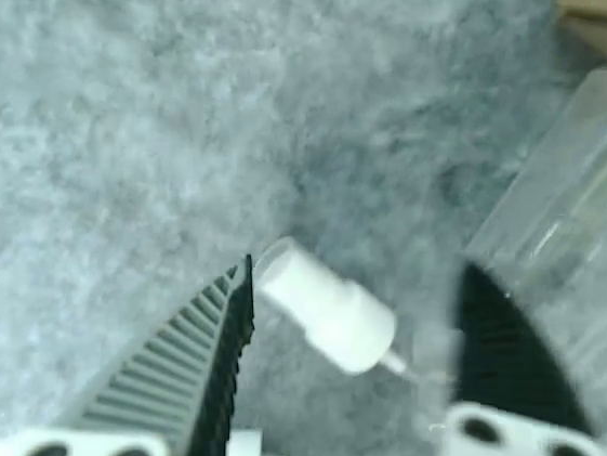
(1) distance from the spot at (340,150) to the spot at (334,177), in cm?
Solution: around 0.9 cm
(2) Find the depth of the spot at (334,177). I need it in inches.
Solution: around 5.9 in
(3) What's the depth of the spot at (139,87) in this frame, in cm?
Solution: around 14.0 cm
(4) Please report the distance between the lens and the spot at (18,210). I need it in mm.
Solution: around 156 mm
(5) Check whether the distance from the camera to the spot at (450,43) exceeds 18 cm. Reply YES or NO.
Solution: NO
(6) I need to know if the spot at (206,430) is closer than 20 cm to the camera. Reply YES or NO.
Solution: YES
